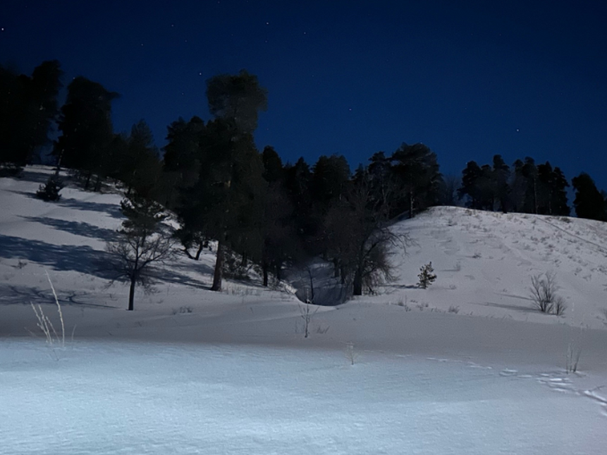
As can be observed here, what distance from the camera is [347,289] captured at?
24.1m

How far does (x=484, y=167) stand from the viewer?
6652 cm

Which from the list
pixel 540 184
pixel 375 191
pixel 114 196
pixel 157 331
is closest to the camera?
pixel 157 331

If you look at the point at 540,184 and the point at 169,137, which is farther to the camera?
the point at 540,184

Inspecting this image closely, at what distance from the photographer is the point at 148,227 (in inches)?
681

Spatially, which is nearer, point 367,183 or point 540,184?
point 367,183

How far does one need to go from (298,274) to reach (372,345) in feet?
105

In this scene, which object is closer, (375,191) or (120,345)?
(120,345)

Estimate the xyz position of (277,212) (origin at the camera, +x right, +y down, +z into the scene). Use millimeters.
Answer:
(-2080, -1258, 33852)

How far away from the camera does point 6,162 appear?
39.9 metres

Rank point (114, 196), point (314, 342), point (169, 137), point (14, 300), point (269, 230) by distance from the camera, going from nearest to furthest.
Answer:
point (314, 342), point (14, 300), point (269, 230), point (114, 196), point (169, 137)

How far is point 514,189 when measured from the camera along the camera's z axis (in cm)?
6488

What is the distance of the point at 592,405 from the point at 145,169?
40580mm

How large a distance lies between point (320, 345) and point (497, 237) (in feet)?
126

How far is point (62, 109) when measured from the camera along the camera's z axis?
3974 cm

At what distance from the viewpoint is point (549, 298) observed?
19.0 m

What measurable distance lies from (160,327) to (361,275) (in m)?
16.0

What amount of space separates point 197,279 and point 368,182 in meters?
12.6

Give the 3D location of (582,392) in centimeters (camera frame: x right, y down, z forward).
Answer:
(192, 114, 274)

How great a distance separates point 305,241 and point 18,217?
841 inches

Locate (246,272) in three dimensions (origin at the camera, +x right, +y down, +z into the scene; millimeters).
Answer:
(-4361, 3478, 32648)

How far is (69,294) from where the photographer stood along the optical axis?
18.7 meters

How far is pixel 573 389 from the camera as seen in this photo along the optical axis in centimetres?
281
